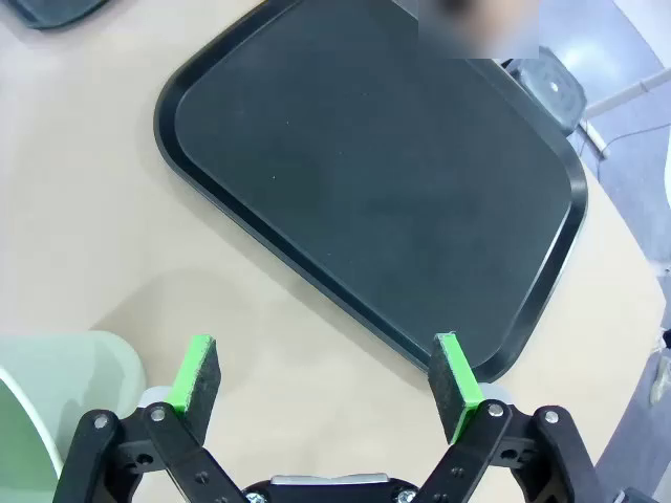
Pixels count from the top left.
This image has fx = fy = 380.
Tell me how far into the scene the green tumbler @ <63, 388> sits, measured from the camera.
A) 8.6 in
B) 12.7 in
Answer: A)
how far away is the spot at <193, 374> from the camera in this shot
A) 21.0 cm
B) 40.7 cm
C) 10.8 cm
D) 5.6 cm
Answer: C)
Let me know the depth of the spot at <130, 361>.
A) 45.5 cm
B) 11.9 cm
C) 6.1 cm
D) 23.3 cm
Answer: D)
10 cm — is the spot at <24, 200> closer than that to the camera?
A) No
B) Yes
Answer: A)
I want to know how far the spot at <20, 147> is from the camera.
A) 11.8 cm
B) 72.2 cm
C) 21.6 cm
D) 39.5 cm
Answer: C)
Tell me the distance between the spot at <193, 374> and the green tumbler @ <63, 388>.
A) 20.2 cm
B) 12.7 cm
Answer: A)
